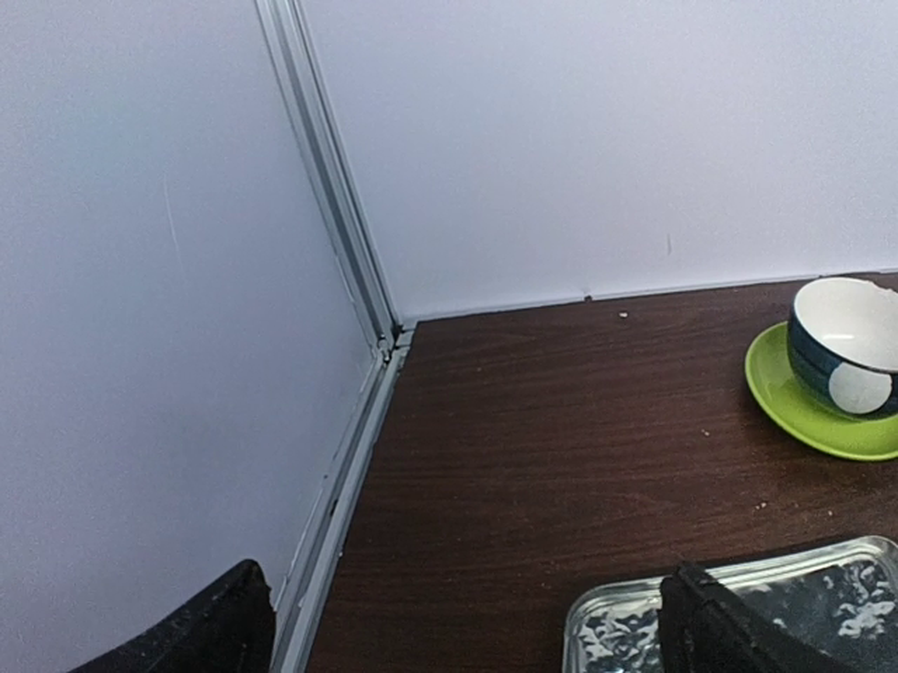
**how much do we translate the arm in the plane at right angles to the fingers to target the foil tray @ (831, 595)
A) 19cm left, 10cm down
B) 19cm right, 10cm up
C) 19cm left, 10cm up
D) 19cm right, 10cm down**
D

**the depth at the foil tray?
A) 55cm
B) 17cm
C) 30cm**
B

